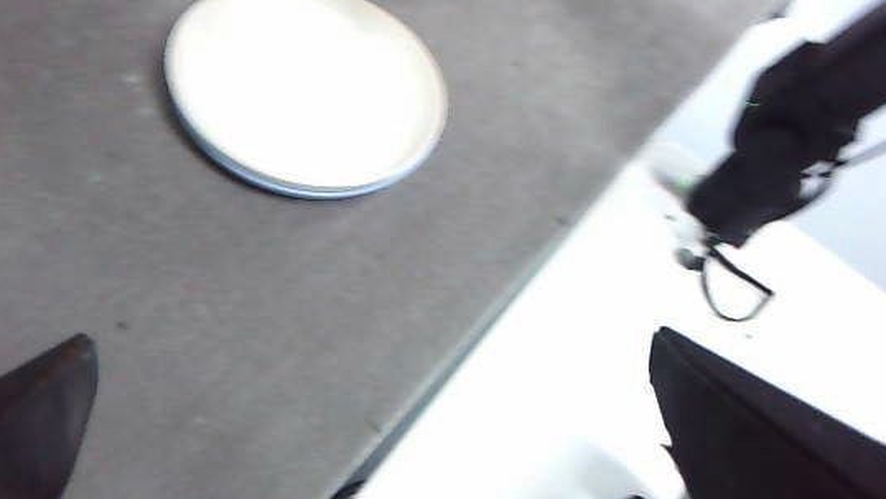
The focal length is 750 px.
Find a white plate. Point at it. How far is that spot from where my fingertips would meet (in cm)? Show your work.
Where the fingertips would meet: pixel (382, 351), depth ≈ 12.3 cm
White plate: pixel (305, 84), depth ≈ 56.9 cm
Forward = object depth − fingertip depth = 56.9 − 12.3 = 44.6 cm
Right of the fingertips ≈ -5.5 cm
Down from the fingertips ≈ -9.6 cm
Straight-line distance = √(forward² + right² + down²) = √(44.6² + (-5.5)² + (-9.6)²) = 46.0 cm
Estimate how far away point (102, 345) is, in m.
0.429
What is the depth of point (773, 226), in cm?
61.6
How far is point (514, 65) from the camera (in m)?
0.659
